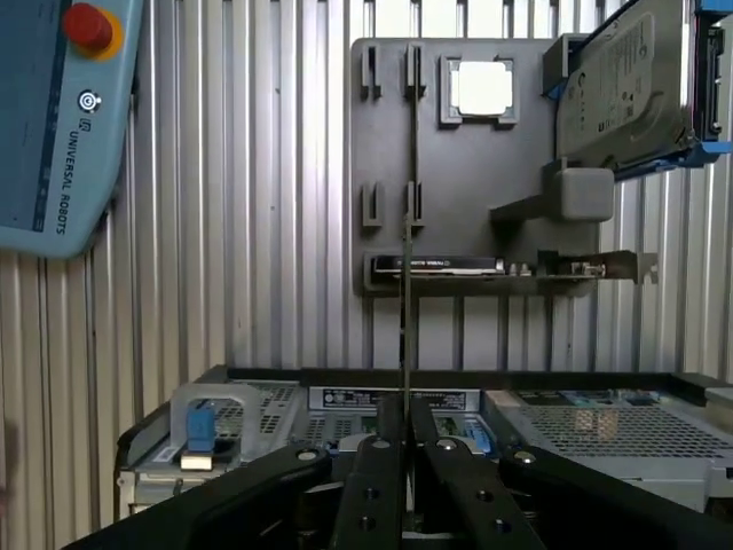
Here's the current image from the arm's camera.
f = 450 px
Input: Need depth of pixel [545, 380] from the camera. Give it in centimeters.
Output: Pixel [545, 380] has a depth from the camera of 37.6 cm.
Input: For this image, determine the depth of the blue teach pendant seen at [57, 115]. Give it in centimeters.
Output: Looking through the camera, the blue teach pendant seen at [57, 115] is about 33.8 cm away.
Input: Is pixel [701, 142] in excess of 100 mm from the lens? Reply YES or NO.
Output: YES
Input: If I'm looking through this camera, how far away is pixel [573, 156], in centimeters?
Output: Pixel [573, 156] appears at a camera distance of 34.6 cm.
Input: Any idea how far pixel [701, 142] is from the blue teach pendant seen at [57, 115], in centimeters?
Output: A string stretched from pixel [701, 142] to the blue teach pendant seen at [57, 115] would measure 42.5 cm.
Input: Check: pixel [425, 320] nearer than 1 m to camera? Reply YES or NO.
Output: YES
